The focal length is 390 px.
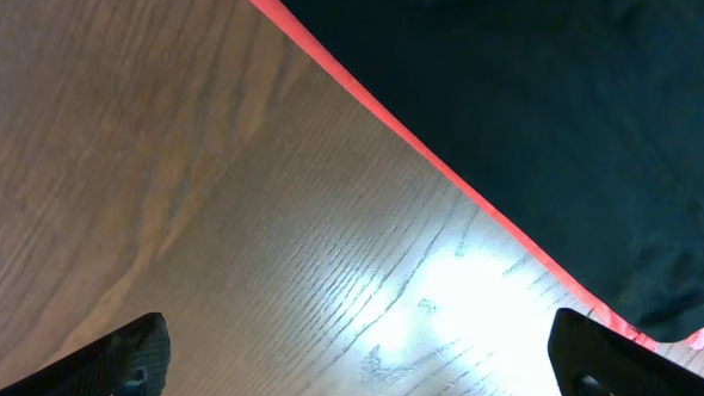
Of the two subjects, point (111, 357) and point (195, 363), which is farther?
point (195, 363)

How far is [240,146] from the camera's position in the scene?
27.5 cm

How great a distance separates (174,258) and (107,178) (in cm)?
7.5

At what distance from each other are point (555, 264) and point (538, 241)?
2.6 cm

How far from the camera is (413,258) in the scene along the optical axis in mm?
299

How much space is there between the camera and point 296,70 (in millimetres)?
262

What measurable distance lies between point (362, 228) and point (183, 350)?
7.18 inches

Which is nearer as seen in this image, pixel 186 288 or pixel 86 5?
pixel 86 5

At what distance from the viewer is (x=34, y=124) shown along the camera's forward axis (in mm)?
270

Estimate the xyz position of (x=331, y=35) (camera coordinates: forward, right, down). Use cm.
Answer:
(25.2, -1.3, -10.6)

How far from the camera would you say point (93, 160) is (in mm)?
277

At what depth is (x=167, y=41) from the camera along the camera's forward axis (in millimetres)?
256

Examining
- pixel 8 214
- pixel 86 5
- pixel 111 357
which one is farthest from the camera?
pixel 8 214

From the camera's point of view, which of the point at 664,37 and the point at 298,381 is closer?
the point at 664,37

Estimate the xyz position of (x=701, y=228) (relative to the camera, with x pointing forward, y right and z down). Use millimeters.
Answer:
(287, 264, 23)

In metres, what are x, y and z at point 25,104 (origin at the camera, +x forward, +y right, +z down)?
(0.266, -0.224, -0.064)

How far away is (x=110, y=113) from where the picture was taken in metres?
0.268

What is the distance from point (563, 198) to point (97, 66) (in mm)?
339

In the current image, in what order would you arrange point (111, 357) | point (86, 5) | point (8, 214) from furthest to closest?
1. point (8, 214)
2. point (86, 5)
3. point (111, 357)

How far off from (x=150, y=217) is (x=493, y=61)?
268 mm

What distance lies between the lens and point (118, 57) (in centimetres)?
25.9

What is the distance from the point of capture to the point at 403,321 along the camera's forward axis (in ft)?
1.029

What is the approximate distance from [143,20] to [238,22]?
0.201 ft
